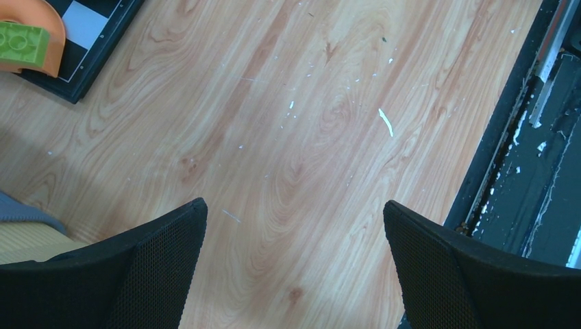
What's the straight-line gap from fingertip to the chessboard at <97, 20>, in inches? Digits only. 11.1
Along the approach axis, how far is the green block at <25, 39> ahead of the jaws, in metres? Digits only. 0.152
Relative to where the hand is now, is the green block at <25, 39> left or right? left
